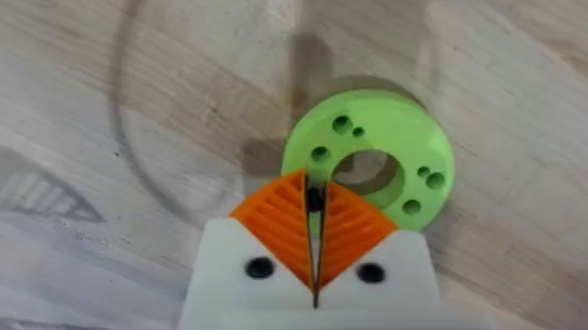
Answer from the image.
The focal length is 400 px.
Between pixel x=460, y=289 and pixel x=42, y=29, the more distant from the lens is pixel x=460, y=289.
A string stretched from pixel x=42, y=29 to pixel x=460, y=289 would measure 28.3 cm.
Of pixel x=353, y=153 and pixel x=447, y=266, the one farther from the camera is pixel x=447, y=266.
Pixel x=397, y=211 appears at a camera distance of 21.4 cm.
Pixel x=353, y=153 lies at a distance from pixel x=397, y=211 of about 4.0 cm.
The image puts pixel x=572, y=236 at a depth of 23.9 cm.
